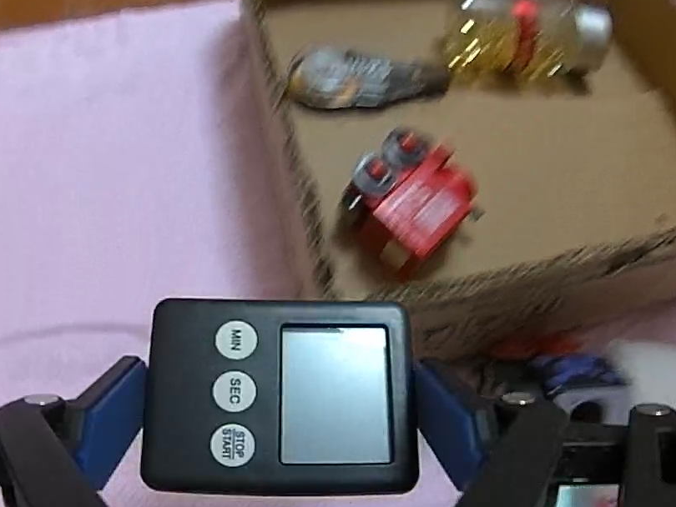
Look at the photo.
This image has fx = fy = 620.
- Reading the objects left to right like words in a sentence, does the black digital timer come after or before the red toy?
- before
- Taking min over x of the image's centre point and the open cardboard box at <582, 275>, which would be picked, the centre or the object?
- the centre
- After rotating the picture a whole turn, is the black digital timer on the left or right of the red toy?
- left
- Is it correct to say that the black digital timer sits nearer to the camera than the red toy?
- yes
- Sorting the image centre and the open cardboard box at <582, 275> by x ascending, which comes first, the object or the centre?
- the centre
